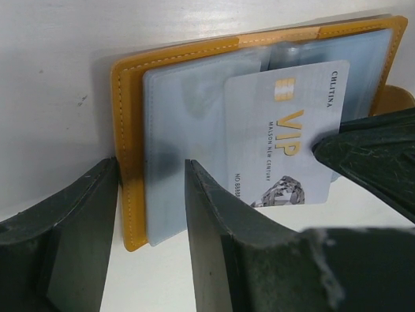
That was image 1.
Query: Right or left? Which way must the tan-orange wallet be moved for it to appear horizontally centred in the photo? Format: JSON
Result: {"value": "right"}
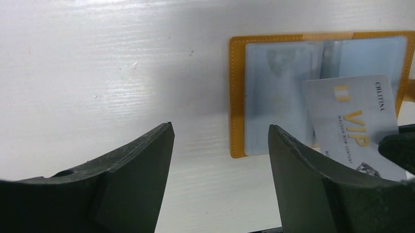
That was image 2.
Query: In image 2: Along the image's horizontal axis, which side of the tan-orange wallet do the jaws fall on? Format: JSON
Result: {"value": "left"}
